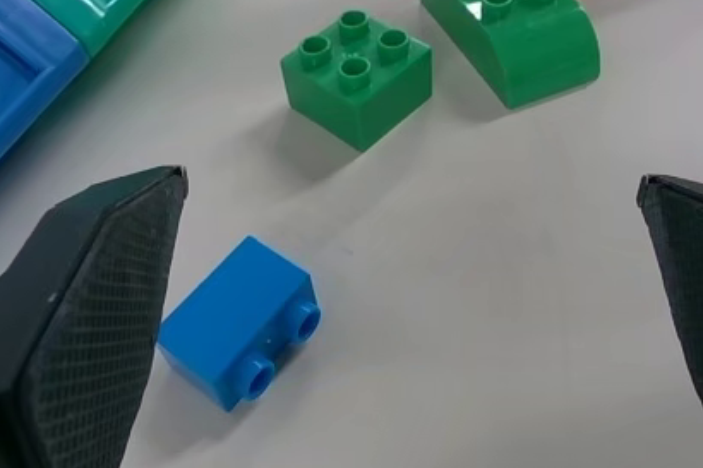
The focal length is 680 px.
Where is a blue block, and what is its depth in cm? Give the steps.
Location: (239, 324)
Opposite edges: (190, 381), (297, 264)
Size in the image = √((297 - 190)² + (381 - 264)²) = 159 px
True size ≈ 3.3 cm
Distance = focal length × true size / size in the image = 680 × 3.3 / 159 = 14.1 cm
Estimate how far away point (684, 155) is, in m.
0.176
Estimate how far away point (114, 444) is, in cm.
7.4
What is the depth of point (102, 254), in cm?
7.1
